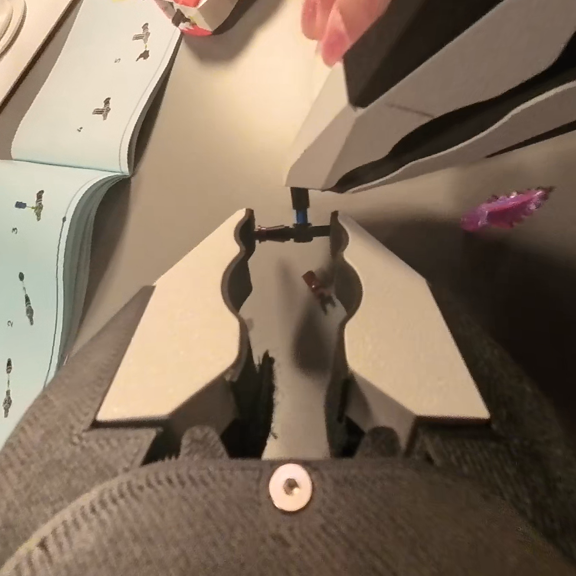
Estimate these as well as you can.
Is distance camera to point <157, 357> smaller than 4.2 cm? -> no
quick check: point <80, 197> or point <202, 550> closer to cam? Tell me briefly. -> Should be point <202, 550>.
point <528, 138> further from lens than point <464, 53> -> yes
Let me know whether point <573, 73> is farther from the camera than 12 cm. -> no
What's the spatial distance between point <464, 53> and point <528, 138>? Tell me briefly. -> Around 5.5 cm, point to point.
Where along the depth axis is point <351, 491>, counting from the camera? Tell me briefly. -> Estimated at 5.3 cm.
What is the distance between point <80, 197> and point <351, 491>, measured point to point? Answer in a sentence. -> My estimate is 19.7 cm.
